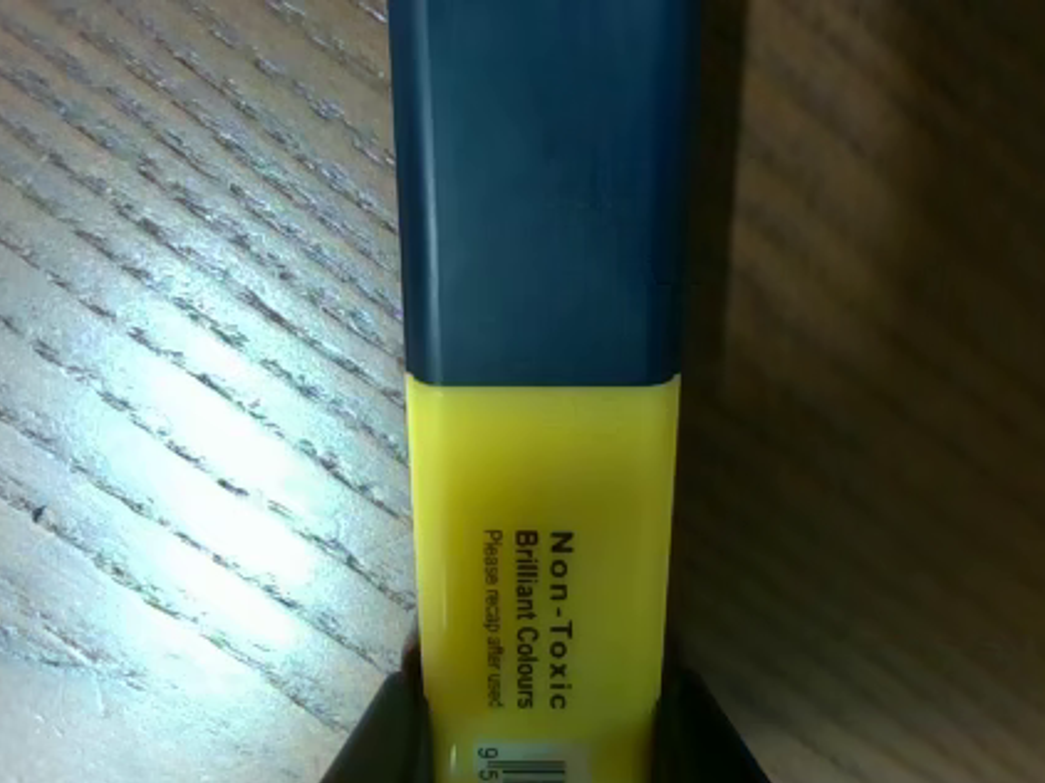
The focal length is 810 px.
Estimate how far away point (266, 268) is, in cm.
8.2
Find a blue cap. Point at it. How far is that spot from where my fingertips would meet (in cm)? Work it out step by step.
Where the fingertips would meet: pixel (533, 737), depth ≈ 9.5 cm
Blue cap: pixel (538, 83), depth ≈ 5.9 cm
Ahead = object depth - fingertip depth = 5.9 - 9.5 = -3.6 cm
Right of the fingertips ≈ 0.0 cm
Down from the fingertips ≈ -6.1 cm
Distance = √(ahead² + right² + down²) = √((-3.6)² + 0.0² + (-6.1)²) = 7.1 cm
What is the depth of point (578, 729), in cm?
7.6
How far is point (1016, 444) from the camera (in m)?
0.09
